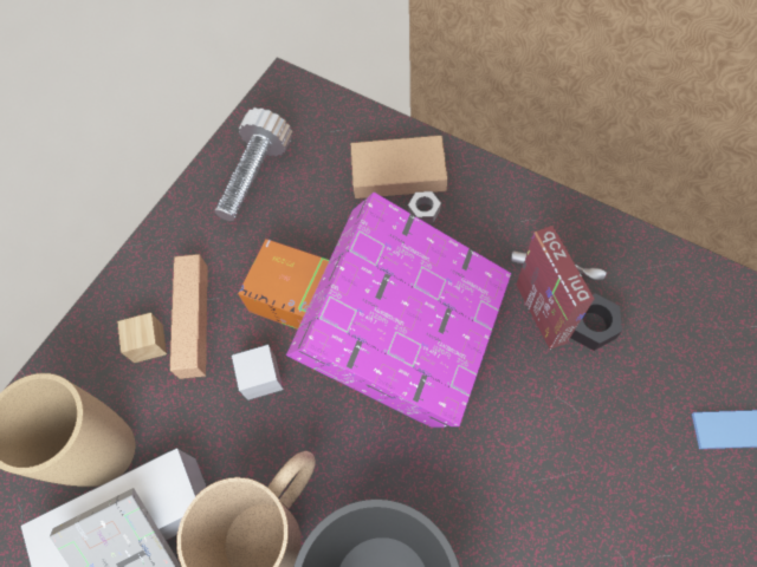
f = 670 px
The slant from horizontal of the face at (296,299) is 0 deg.
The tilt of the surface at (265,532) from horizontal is 0 deg.
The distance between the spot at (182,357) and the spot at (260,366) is 68 mm.
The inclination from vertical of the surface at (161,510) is 90 deg.
